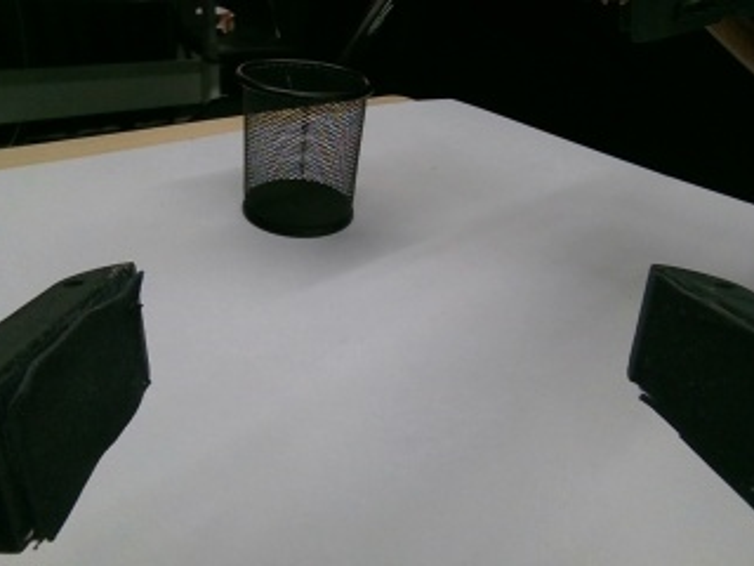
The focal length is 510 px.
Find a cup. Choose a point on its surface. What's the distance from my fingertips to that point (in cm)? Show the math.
Where the fingertips would meet: pixel (400, 291), depth ≈ 11.2 cm
Cup: pixel (305, 97), depth ≈ 30.0 cm
Forward = object depth − fingertip depth = 30.0 − 11.2 = 18.8 cm
Right of the fingertips ≈ -3.9 cm
Down from the fingertips ≈ -11.0 cm
Straight-line distance = √(forward² + right² + down²) = √(18.8² + (-3.9)² + (-11.0)²) = 22.1 cm
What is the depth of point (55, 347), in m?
0.066
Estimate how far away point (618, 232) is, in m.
0.425
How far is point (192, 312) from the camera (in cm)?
28.0
